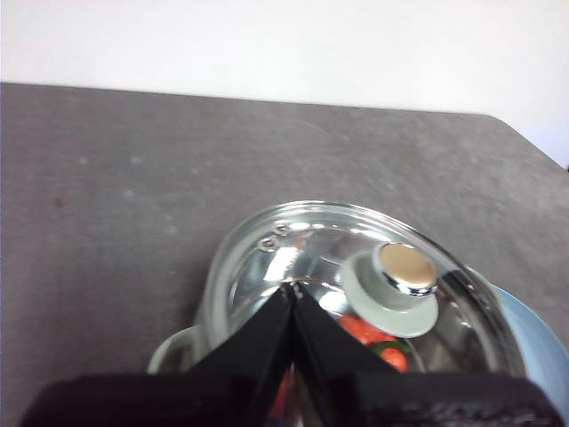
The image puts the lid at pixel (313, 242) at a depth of 362 millimetres.
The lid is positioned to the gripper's right.
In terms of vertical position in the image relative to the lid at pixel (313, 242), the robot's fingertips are further down.
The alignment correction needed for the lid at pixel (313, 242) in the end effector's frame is 19 millimetres right and 79 millimetres down.
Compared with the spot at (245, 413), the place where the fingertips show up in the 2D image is higher.
